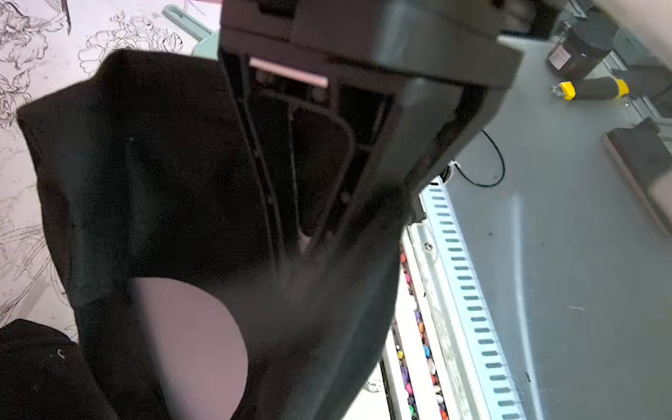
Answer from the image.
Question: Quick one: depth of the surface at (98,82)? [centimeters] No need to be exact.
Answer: 14

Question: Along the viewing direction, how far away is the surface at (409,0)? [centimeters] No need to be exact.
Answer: 7

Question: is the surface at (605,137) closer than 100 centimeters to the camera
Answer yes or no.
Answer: Yes.

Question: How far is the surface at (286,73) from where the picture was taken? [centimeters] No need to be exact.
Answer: 9

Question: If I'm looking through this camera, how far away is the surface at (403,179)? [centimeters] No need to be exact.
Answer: 11

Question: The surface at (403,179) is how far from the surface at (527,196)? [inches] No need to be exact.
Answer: 20

